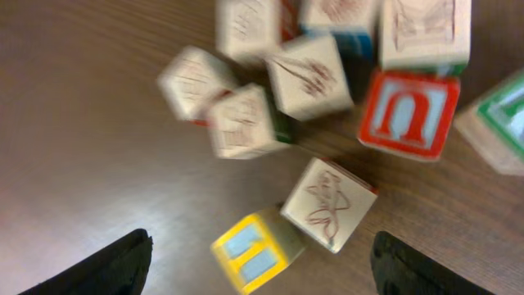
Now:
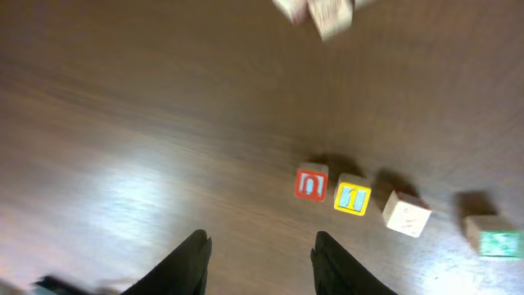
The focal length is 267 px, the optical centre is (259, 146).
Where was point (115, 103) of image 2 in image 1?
[11, 172]
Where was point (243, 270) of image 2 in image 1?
out of view
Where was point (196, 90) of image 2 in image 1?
[87, 183]
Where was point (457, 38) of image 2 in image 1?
[480, 215]
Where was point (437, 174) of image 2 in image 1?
out of view
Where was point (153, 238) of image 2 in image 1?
out of view
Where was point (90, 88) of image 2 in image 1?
out of view
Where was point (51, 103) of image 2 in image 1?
out of view
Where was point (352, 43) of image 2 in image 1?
[288, 175]
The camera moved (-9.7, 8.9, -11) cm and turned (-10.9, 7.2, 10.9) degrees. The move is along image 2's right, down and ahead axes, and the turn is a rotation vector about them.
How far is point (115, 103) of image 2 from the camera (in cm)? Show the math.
In image 1: (11, 172)
Lens distortion: small
Corrected for the turn = (11, 172) rotated by (10.9, -7.2, -10.9) degrees = (-48, 177)
Parallax in x = -48 - 115 = -163 px
Pixels from centre = -48 - 259 = -307 px
Depth = (focal length · move right - pixels from centre · move ahead) / parallax = (267 · (-9.7) - (-307) · (-11)) / (-163) = (-2589.9 - 3377) / (-163) = -5966.9 / (-163) = 36.6 cm
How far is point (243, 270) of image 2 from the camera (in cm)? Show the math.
In image 1: out of view, so can't triangulate
Estimated depth ≈ 35.4 cm
